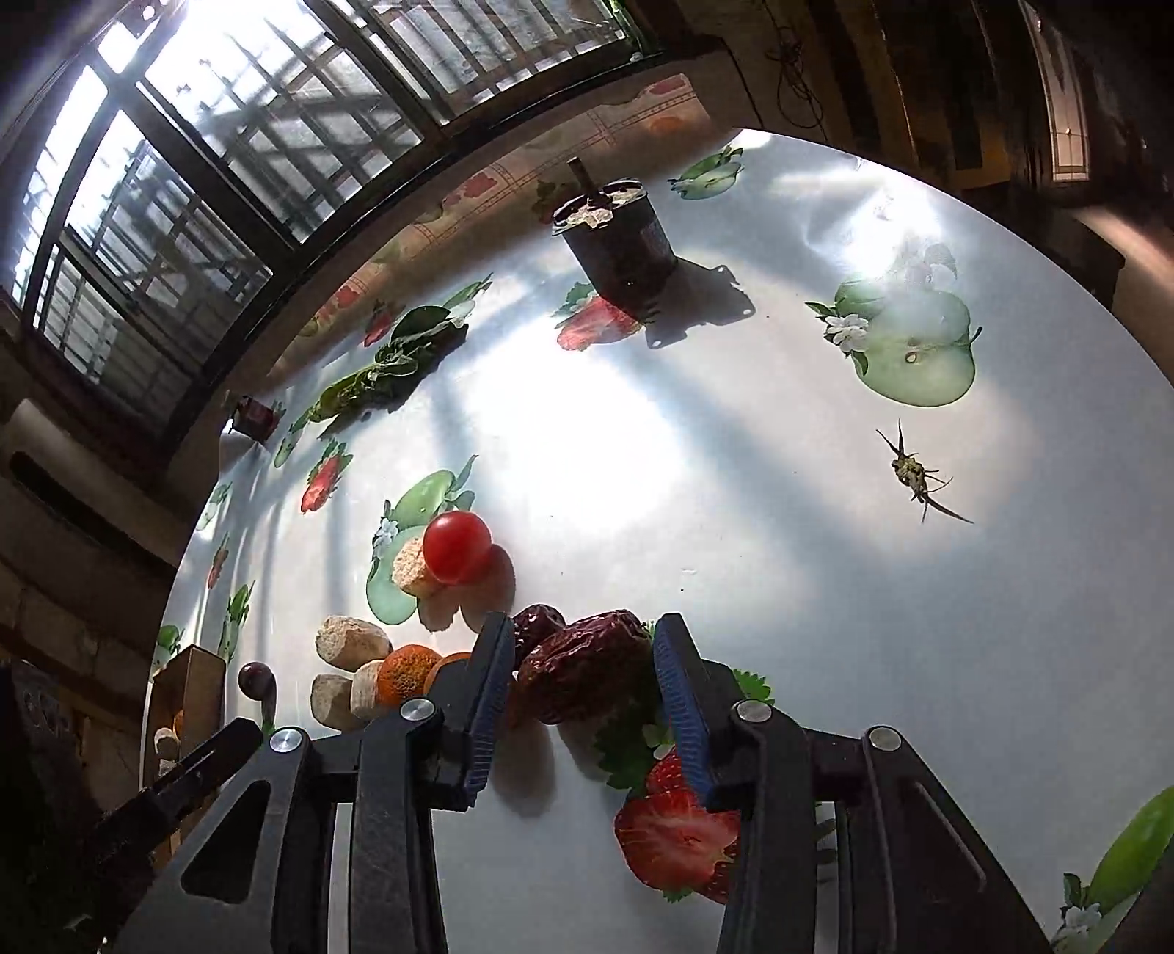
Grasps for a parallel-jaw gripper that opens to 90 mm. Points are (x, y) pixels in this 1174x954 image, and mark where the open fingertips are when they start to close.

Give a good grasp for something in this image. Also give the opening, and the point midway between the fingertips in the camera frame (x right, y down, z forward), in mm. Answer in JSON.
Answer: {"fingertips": [[437, 609], [503, 506]], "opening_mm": 54, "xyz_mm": [-48, 22, 191]}

